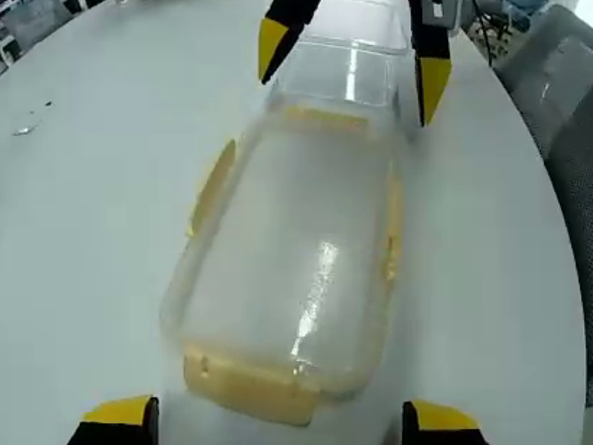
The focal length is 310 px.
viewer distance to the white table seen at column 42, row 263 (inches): 6
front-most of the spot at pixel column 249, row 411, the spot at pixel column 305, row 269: spot at pixel column 249, row 411
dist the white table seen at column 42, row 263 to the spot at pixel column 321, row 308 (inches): 8
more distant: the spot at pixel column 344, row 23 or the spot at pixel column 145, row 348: spot at pixel column 344, row 23
